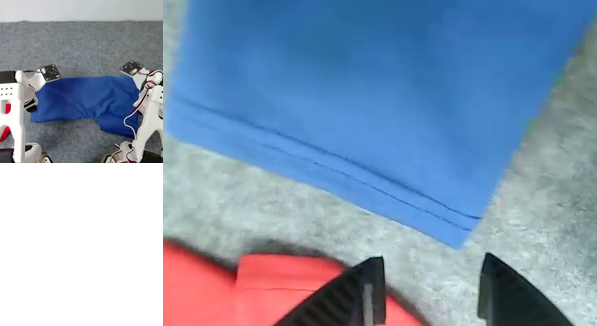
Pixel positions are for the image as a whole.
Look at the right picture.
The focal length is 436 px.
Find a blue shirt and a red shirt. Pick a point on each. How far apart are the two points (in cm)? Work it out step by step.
Blue shirt: pixel (384, 79), depth ≈ 18.9 cm
Red shirt: pixel (190, 322), depth ≈ 22.2 cm
Difference in the image plane ≈ 15.2 cm
Depth difference = 22.2 − 18.9 = 3.3 cm
Straight-line distance = √(difference in the image plane² + depth difference²) = √(15.2² + 3.3²) = 15.6 cm
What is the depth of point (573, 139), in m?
0.20
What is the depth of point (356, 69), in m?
0.19
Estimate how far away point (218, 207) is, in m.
0.22
